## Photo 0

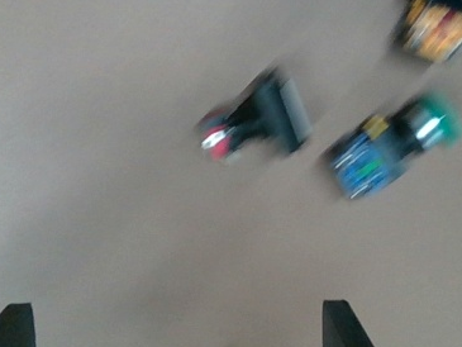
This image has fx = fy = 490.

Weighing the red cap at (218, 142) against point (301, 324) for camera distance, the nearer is the red cap at (218, 142).
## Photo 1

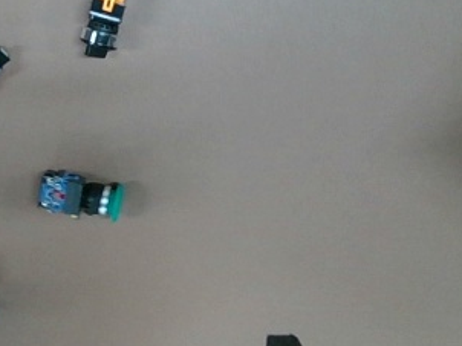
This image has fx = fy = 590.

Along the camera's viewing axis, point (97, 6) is 49 cm out.
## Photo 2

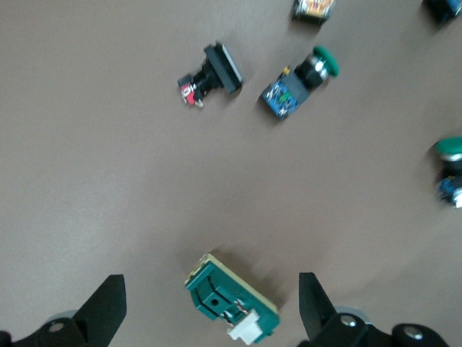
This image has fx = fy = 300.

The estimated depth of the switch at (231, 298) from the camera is 33 cm.
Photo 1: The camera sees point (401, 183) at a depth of 62 cm.
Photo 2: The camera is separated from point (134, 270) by 37 cm.
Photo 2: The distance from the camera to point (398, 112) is 33 cm.
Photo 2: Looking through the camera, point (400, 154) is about 35 cm away.
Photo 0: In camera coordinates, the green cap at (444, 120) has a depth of 31 cm.
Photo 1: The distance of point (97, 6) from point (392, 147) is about 31 cm.
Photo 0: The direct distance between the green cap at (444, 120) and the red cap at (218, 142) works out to 14 cm.
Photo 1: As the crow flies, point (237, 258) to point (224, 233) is 3 cm.
